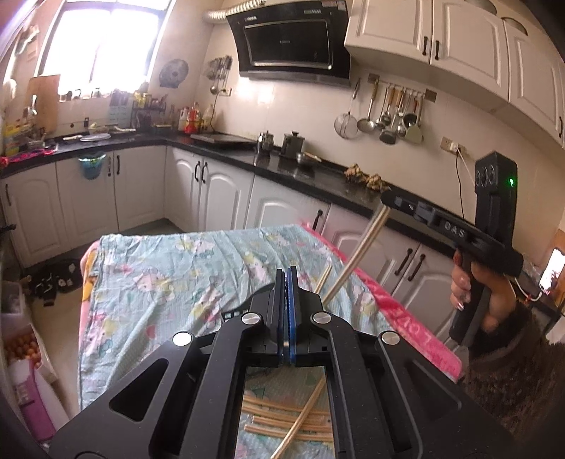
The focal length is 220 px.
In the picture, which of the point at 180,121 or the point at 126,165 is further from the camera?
the point at 180,121

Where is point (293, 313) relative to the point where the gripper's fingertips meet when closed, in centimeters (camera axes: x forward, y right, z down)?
(-4.1, 0.5, 0.3)

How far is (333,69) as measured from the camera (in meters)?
1.041

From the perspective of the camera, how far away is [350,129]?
46.96 inches

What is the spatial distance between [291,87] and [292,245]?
119.9 cm

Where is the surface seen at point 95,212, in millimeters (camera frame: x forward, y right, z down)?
(1020, -1201, -80)

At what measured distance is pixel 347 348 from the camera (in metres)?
0.062

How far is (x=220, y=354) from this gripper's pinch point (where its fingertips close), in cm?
7.4

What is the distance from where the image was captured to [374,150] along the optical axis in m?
1.180

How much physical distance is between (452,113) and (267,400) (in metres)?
1.493

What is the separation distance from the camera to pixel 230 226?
1.192 m

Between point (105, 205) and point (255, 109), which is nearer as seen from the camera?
point (105, 205)

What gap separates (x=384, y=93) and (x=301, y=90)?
56.8 cm

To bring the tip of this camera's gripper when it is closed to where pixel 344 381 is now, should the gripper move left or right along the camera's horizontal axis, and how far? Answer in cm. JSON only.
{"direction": "right", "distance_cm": 1.8}

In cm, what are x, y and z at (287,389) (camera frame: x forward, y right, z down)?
(29.9, 0.9, 28.6)

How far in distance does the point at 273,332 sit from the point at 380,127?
1.341m

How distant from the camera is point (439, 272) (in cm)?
67.3

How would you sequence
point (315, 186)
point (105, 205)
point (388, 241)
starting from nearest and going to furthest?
point (388, 241), point (315, 186), point (105, 205)

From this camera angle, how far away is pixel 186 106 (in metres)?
1.716

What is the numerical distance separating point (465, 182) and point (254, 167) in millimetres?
1198

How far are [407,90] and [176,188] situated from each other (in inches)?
64.35

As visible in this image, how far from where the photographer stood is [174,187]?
1391mm

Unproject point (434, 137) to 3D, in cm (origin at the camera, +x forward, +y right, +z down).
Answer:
(95.5, 88.0, -50.5)

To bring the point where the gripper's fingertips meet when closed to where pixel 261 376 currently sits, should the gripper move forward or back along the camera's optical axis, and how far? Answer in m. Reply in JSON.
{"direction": "forward", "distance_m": 0.184}

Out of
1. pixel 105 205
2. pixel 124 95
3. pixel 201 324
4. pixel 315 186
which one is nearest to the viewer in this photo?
pixel 201 324

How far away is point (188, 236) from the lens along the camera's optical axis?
64.0cm

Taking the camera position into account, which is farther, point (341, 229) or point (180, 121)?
point (180, 121)
